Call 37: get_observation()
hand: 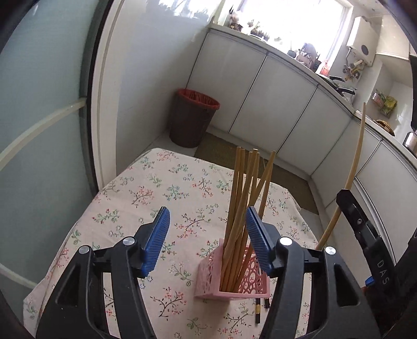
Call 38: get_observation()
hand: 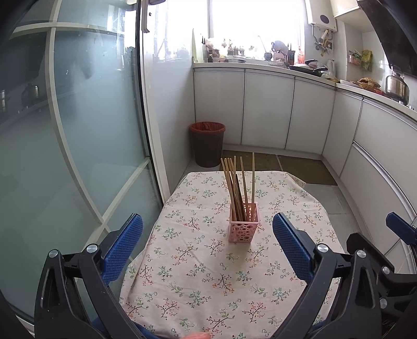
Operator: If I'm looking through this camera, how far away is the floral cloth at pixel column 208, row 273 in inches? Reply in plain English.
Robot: Measured from the camera, the floral cloth at pixel column 208, row 273 is 13.6 inches away.
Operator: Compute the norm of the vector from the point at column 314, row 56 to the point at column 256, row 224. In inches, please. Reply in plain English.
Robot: From the point at column 314, row 56 to the point at column 256, row 224 it is 75.2 inches.
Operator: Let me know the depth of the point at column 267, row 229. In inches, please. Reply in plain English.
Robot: The distance between the camera and the point at column 267, row 229 comes out to 18.0 inches.
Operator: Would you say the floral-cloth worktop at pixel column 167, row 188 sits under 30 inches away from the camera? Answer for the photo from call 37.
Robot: Yep.
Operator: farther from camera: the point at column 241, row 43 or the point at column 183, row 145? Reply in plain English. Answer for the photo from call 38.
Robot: Checking the point at column 241, row 43 against the point at column 183, row 145, the farther from the camera turns out to be the point at column 241, row 43.
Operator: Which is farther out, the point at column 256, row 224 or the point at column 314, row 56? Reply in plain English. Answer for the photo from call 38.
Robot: Between the point at column 256, row 224 and the point at column 314, row 56, the object deeper in the scene is the point at column 314, row 56.
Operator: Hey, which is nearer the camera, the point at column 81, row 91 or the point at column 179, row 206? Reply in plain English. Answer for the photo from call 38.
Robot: Of the two, the point at column 81, row 91 and the point at column 179, row 206, the one nearest the camera is the point at column 81, row 91.
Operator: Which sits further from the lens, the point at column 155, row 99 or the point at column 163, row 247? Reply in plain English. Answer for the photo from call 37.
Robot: Of the point at column 163, row 247 and the point at column 155, row 99, the one farther from the camera is the point at column 155, row 99.
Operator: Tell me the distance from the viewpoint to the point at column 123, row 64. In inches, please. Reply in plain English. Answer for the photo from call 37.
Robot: Looking through the camera, the point at column 123, row 64 is about 7.8 inches away.
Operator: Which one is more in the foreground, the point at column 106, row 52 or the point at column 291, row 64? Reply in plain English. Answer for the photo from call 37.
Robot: Between the point at column 106, row 52 and the point at column 291, row 64, the one more in the foreground is the point at column 106, row 52.
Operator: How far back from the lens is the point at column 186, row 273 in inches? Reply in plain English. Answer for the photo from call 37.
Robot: The camera sees the point at column 186, row 273 at a depth of 9.0 inches.
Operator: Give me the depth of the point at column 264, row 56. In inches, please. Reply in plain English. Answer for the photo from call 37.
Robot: The range from the camera to the point at column 264, row 56 is 30.2 inches.
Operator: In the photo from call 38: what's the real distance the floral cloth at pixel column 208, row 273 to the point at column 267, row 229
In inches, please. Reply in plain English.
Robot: The floral cloth at pixel column 208, row 273 and the point at column 267, row 229 are 9.0 inches apart.
